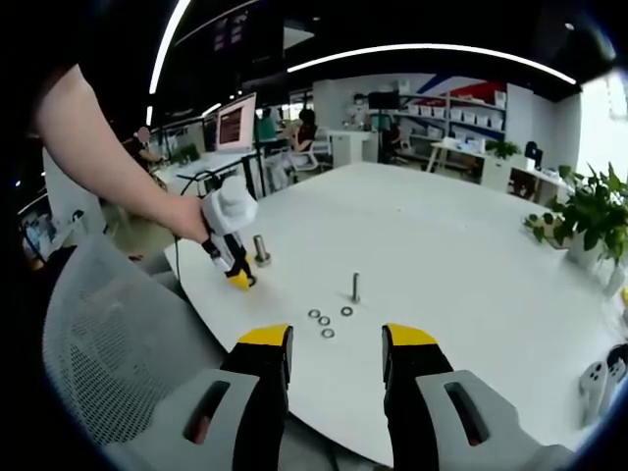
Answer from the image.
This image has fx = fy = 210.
What's the range from the camera to the thin stud @ <355, 287>?
Answer:
About 311 mm.
Is the separation between the loose washers @ <325, 320> and the camera under 600 mm? Answer yes or no.
Answer:
Yes.
Please compare the spot at <253, 302> and the spot at <255, 272> and say which is nearer to the camera.
Answer:
The spot at <253, 302>.
Does the spot at <313, 170> or the spot at <275, 334> sit farther from the camera?
Answer:
The spot at <313, 170>.
what depth is the spot at <430, 378> at
Answer:
About 55 mm.
For the spot at <415, 241> and the spot at <484, 357>, whose distance to the camera is larger?
Answer:
The spot at <415, 241>.
how far is the spot at <255, 272> from the loose washers @ <325, 320> in real life
Answer:
About 186 mm.
